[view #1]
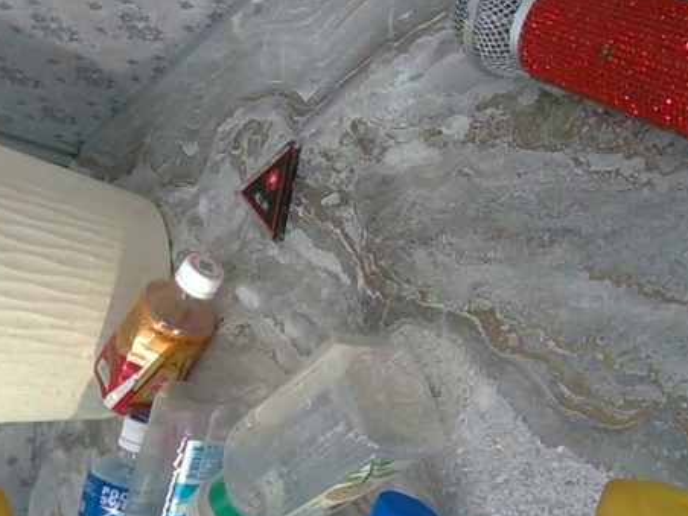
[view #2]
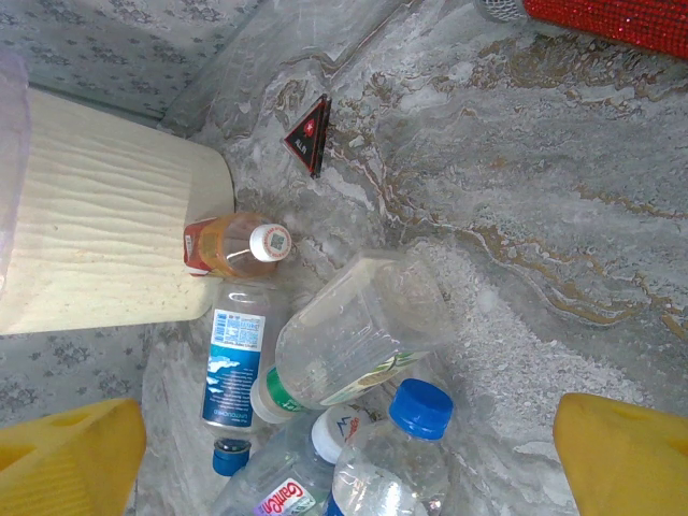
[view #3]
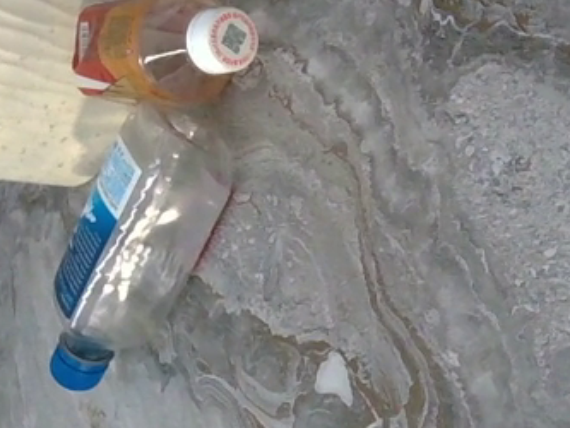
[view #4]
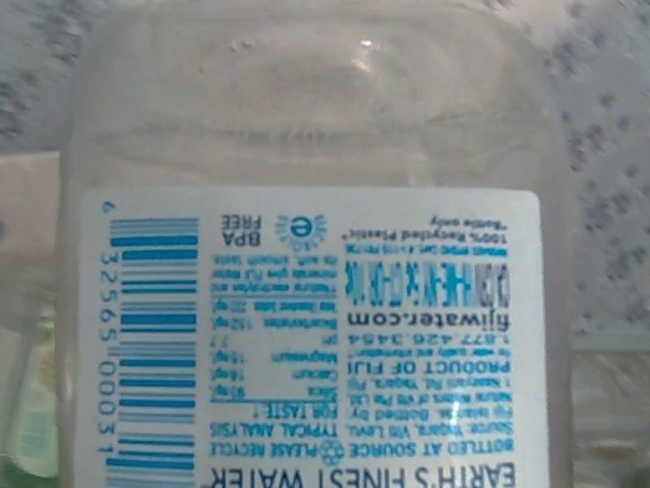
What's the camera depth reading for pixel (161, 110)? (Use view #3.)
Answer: approximately 0.322 m
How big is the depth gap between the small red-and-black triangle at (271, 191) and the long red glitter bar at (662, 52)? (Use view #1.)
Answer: approximately 0.203 m
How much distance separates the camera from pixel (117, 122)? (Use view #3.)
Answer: approximately 0.434 m
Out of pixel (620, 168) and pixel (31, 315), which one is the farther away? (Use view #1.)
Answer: pixel (31, 315)
